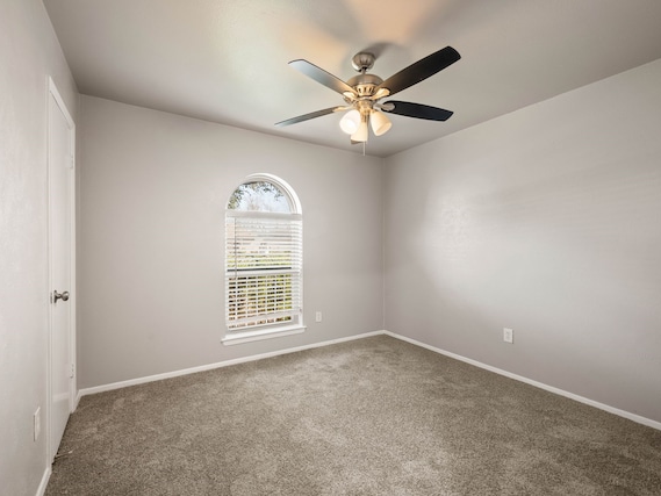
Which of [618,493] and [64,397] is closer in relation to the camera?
[618,493]

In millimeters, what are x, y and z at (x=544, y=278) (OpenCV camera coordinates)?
(1867, 266, 2852)

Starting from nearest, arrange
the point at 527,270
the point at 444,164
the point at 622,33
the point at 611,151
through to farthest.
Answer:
1. the point at 622,33
2. the point at 611,151
3. the point at 527,270
4. the point at 444,164

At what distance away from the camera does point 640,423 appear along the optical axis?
2.32 metres

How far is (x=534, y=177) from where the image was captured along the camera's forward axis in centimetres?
292

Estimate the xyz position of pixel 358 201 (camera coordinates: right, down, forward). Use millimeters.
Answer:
(369, -628, 4323)

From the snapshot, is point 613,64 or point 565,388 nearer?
point 613,64

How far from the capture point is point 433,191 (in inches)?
151

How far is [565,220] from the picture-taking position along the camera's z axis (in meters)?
2.72

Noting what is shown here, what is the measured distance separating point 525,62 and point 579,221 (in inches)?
51.9

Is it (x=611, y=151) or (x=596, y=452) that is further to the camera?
(x=611, y=151)

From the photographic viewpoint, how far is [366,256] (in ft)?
14.4

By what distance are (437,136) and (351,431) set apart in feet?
10.3

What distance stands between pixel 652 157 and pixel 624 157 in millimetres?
148

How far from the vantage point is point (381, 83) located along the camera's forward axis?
76.8 inches

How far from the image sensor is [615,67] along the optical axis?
7.66ft

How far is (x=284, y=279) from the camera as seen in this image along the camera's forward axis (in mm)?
3815

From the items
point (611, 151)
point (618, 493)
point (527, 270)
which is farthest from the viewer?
point (527, 270)

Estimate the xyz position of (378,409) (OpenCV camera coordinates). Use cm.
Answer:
(36, 124, 245)

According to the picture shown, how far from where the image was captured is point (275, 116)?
10.1 feet

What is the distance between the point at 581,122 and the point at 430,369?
252cm

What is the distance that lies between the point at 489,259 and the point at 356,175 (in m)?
1.96

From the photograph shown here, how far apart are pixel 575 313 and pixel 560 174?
1152 mm
